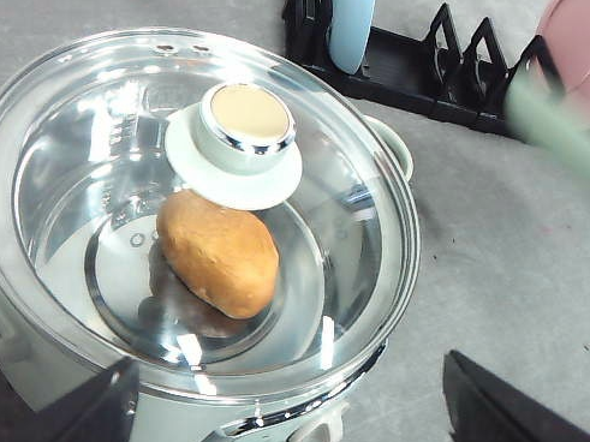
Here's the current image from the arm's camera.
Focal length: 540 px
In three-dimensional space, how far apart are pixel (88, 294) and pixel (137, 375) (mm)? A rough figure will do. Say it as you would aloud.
two hundred forty-four millimetres

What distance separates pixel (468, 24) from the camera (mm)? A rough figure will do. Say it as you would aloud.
eight hundred nineteen millimetres

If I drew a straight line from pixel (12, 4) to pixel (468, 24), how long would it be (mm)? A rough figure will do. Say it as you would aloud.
six hundred five millimetres

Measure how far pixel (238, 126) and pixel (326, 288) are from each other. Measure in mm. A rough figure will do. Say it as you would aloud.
one hundred eighty-one millimetres

